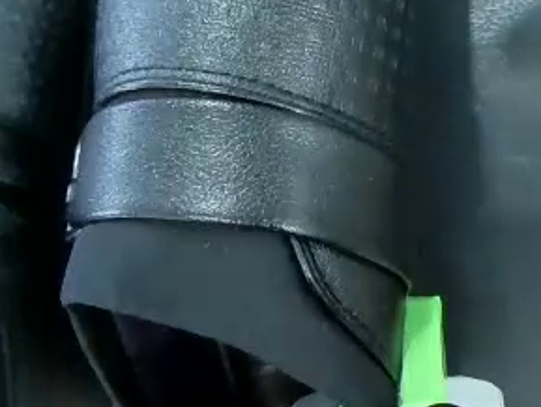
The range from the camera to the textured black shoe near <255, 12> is 11 centimeters.
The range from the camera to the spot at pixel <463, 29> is 19 centimeters.
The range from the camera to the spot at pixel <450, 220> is 21 centimeters.
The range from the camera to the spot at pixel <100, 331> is 13 centimeters.
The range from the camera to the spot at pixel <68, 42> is 22 centimeters.
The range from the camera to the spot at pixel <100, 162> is 12 centimeters.
